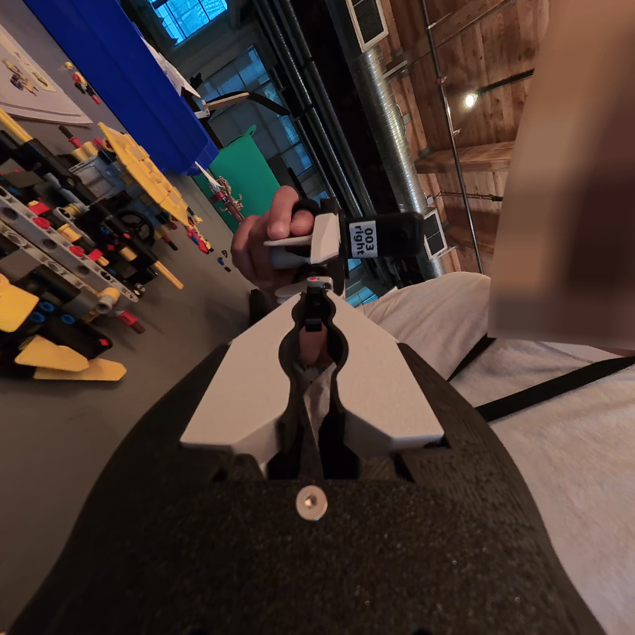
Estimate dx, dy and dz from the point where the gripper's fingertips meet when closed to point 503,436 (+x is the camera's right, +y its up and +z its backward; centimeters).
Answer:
(17.0, -12.3, -9.0)

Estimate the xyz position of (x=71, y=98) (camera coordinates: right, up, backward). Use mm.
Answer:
(-286, 255, -310)

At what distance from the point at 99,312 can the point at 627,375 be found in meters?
0.40

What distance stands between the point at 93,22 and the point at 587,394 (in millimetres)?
740

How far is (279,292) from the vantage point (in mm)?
225

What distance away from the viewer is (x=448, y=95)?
3.23m

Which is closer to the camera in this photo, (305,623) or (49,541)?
(305,623)

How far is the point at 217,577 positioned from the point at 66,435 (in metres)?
0.11

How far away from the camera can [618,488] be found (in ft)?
0.63

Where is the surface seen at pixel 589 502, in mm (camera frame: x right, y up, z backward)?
(196, -133, -192)

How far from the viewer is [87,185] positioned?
182 millimetres

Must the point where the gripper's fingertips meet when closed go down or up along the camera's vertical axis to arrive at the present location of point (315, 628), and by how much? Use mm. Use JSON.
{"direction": "down", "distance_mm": 57}

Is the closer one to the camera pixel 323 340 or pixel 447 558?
pixel 447 558

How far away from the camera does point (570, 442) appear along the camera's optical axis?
221mm

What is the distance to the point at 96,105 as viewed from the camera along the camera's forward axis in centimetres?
37.0

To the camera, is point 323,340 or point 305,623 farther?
point 323,340

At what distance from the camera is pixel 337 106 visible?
4820 millimetres

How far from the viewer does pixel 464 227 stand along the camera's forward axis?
4.35 m

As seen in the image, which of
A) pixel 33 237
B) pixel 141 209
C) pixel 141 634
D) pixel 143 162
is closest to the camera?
pixel 141 634

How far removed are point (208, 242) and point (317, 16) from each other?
5780 millimetres

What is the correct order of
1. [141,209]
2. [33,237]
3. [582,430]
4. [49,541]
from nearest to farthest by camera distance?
[49,541] < [33,237] < [141,209] < [582,430]

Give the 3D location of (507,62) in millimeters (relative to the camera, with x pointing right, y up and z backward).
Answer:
(1762, 2362, -2467)

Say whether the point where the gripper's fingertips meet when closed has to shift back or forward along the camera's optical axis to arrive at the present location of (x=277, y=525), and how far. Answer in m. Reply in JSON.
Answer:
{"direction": "back", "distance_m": 0.106}

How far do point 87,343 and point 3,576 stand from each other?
7.4cm

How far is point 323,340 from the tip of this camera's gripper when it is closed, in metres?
0.31

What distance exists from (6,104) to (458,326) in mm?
470

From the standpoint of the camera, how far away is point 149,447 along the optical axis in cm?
6.2
